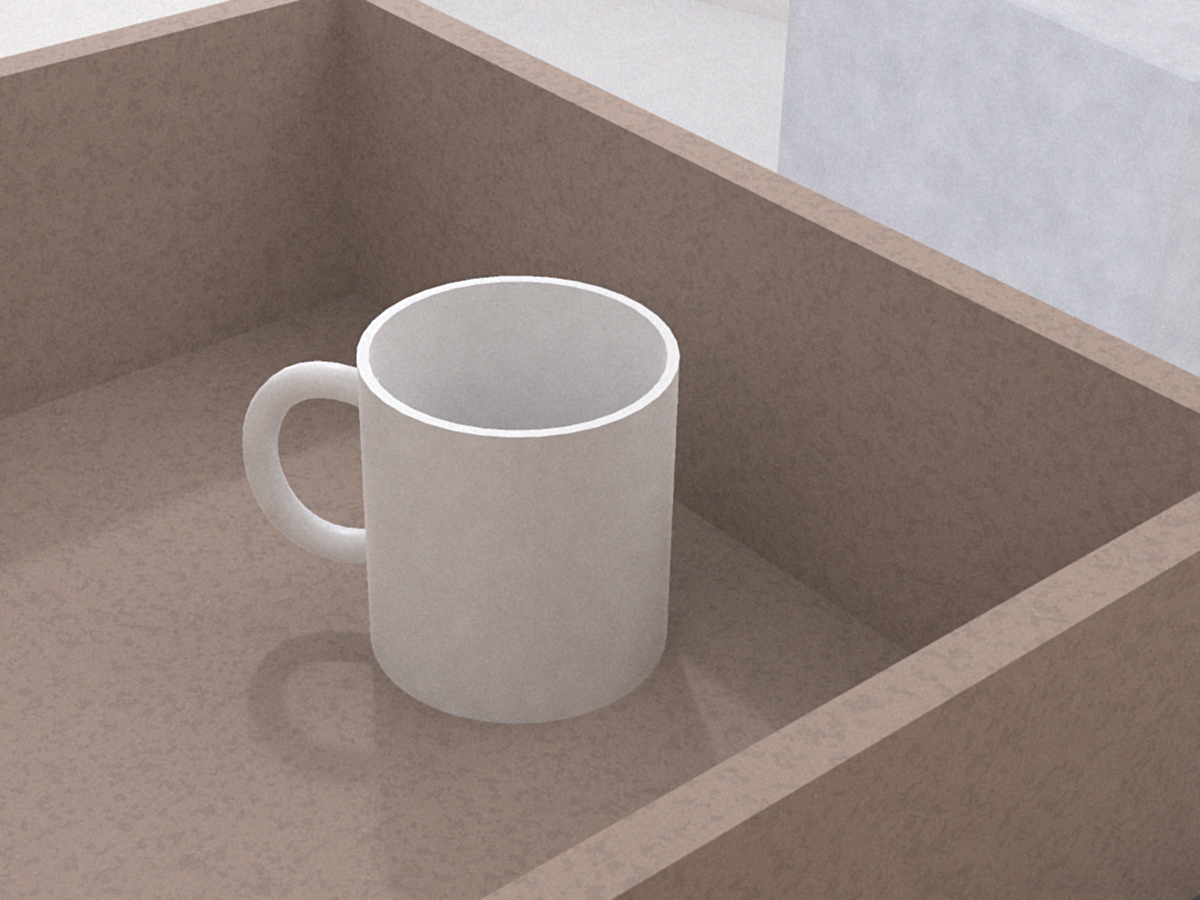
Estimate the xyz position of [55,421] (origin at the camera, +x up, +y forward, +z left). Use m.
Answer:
(0.009, 0.700, 0.181)

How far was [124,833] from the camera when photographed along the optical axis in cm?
53.5

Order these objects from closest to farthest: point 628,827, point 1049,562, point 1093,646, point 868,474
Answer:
1. point 628,827
2. point 1093,646
3. point 1049,562
4. point 868,474

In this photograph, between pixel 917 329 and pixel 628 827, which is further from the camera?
pixel 917 329

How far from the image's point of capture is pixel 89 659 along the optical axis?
0.594 meters

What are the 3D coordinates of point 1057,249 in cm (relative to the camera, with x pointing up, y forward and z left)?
(20.0, 210.4, -45.6)

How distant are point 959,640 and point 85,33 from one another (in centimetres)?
164.9

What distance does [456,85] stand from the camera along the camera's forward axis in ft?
2.244

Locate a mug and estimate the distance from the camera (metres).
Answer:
(501,518), 0.538 metres

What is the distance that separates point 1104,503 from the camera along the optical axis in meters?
0.525

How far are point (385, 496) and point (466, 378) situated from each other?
6.4 cm

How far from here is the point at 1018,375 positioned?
21.00 inches

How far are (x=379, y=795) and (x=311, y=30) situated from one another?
0.948 ft

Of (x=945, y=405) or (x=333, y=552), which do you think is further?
(x=333, y=552)

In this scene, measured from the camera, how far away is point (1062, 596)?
43.0 cm

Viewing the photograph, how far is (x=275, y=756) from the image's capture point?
561mm

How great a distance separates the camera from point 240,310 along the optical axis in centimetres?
74.7

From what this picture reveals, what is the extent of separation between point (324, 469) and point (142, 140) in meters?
0.124
